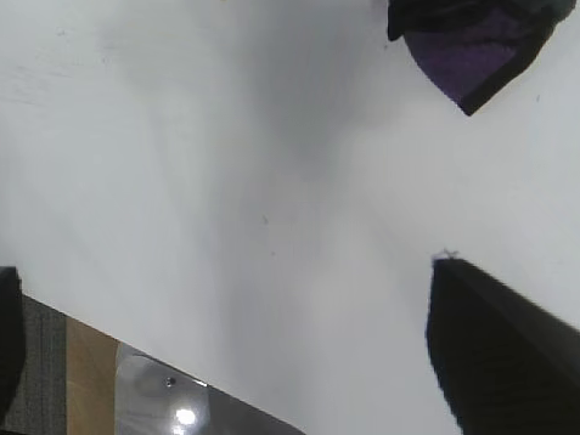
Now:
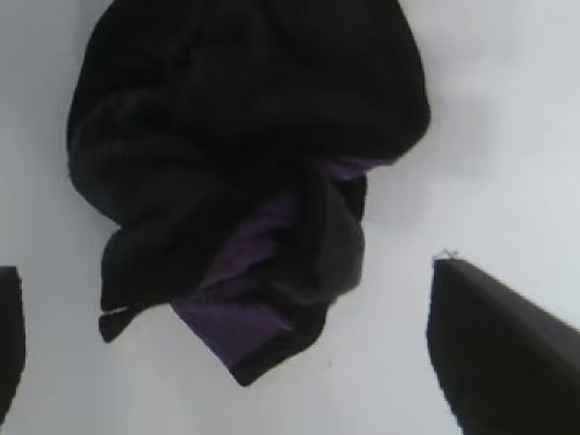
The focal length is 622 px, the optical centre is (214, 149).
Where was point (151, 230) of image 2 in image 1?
out of view
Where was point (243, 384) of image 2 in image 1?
[468, 114]
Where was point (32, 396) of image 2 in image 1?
[289, 156]
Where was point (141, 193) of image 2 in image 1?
out of view
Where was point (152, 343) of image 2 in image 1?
[391, 105]
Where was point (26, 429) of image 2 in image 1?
[280, 183]
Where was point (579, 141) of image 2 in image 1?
out of view
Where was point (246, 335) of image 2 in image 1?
[477, 70]
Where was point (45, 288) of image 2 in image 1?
[312, 70]
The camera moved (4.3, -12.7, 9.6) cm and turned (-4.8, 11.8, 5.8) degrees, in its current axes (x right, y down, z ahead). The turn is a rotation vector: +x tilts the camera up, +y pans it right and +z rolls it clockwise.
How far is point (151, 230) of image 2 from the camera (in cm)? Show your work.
Same point in image 1: out of view, so can't triangulate
Depth by eye ≈ 16.4 cm
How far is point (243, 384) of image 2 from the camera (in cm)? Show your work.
Same point in image 1: (468, 114)
Lens distortion: small
With the camera's turn undone = (468, 114) rotated by (4.8, -11.8, -5.8) degrees = (323, 47)
Disparity in y = 47 − 384 = -337 px
Pixels from centre = 47 − 149 = -102 px
Depth = (focal length × move down − pixels from centre × move ahead) / disparity = (622 × (-12.7) − (-102) × 9.6) / (-337) = (-7899.4 − (-979.2)) / (-337) = -6920.2 / (-337) = 20.5 cm
